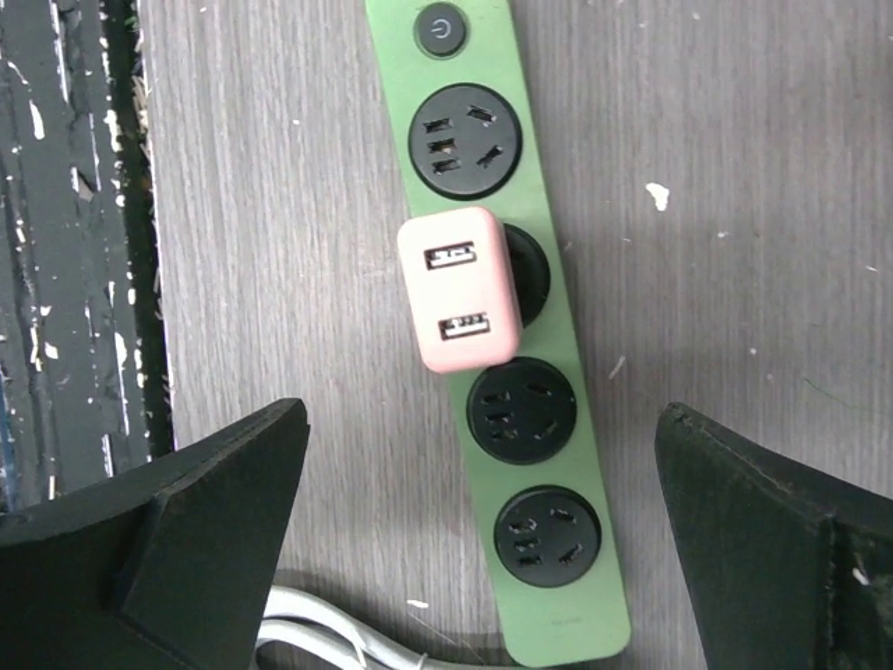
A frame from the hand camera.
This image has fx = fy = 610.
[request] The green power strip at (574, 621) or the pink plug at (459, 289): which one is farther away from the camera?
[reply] The green power strip is more distant.
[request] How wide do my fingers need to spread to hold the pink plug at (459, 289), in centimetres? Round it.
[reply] roughly 3 centimetres
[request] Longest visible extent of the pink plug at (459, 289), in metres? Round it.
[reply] I'd say 0.04 metres.
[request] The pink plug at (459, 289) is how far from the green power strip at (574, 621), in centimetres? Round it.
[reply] It's about 13 centimetres.
